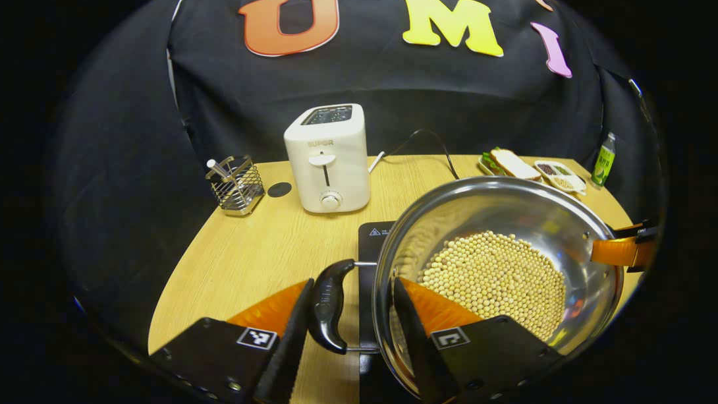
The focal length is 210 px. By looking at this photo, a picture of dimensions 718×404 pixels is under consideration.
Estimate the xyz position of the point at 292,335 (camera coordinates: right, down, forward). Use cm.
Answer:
(-3.0, 6.9, 7.4)

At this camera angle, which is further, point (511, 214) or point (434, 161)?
point (434, 161)

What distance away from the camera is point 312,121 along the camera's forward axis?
0.292 meters

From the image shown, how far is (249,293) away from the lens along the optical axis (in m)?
0.209

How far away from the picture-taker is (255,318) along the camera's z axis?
0.267 ft

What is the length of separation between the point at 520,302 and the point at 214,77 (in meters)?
0.763

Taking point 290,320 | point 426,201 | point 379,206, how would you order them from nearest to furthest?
point 290,320, point 426,201, point 379,206

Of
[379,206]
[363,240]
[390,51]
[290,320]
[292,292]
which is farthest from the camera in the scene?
[390,51]

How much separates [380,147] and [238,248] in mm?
445

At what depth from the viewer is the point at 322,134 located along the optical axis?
24.9 cm

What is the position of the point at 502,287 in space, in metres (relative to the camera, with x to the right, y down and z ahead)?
(0.133, 0.092, 0.146)

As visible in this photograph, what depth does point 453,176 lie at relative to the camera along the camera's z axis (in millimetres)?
416

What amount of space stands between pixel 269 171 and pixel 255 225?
0.207 meters

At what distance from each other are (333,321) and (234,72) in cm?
61.9

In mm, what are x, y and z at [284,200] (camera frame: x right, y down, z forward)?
(-136, -3, 370)

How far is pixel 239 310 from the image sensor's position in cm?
18.7

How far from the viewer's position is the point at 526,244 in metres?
0.174

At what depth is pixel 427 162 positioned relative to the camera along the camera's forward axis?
0.477m

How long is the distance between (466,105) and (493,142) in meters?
0.172

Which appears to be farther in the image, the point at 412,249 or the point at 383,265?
the point at 412,249

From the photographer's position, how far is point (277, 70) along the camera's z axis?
401mm

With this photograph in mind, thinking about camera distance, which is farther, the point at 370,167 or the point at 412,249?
the point at 370,167

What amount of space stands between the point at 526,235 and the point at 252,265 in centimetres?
34.3
